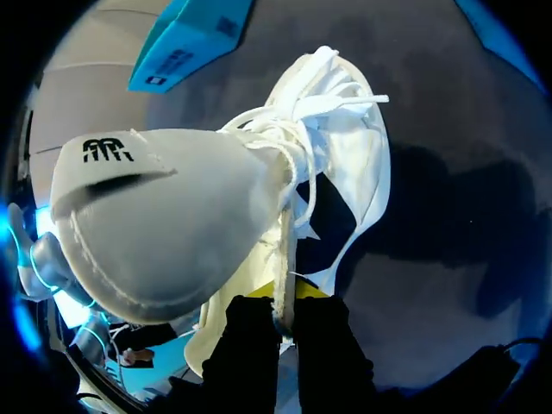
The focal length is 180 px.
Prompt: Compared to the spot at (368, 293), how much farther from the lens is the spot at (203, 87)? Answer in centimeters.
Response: 8.9 cm

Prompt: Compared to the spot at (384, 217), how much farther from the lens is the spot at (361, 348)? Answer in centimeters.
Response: 3.4 cm

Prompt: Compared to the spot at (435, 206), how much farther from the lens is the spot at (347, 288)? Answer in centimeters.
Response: 6.7 cm

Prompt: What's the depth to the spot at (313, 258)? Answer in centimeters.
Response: 22.5 cm

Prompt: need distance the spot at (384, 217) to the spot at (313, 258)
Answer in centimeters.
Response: 10.1 cm

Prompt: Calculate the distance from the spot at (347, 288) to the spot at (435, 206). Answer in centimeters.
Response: 14.4 cm

